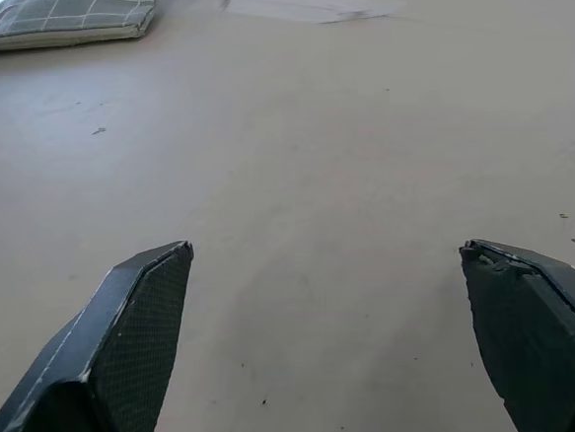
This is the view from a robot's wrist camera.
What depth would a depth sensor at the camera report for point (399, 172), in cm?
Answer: 17 cm
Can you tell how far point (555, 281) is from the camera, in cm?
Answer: 7 cm
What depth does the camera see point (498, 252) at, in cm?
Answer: 8 cm
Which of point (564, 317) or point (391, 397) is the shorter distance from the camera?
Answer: Point (564, 317)
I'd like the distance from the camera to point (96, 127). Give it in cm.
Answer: 23 cm
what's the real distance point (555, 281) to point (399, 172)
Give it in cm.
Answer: 11 cm
